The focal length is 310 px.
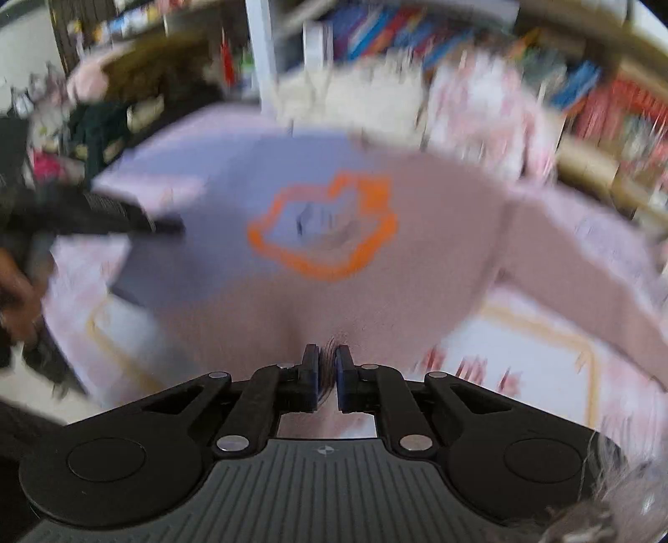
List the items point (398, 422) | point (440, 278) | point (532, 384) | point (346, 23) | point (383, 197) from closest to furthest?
1. point (398, 422)
2. point (532, 384)
3. point (440, 278)
4. point (383, 197)
5. point (346, 23)

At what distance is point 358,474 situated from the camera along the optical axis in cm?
4.8

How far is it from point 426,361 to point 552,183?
1.345 ft

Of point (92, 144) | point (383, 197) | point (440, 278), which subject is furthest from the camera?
point (92, 144)

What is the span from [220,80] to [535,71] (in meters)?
0.747

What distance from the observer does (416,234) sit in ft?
1.005

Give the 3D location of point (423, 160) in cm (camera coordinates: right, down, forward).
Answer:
(14.2, -16.5, 40.1)

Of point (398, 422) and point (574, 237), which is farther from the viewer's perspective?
point (574, 237)

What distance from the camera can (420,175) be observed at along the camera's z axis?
1.242 ft

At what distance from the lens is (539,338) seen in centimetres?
22.3

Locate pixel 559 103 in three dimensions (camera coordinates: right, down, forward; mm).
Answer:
(420, -310, 366)

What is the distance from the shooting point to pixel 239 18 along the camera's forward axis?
0.704 meters

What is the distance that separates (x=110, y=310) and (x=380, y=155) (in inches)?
15.56

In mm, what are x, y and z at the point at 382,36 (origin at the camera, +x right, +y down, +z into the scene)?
(115, -468, 463)

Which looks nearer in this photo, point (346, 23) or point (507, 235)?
point (507, 235)

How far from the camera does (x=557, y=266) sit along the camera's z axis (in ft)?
0.883

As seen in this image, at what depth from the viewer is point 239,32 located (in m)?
0.700

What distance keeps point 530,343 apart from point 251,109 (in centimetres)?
67.9

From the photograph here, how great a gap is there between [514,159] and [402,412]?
468mm

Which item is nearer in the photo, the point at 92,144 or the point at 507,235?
the point at 507,235

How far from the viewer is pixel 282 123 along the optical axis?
531 mm

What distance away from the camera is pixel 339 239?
30.6cm

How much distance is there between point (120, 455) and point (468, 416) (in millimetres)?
76
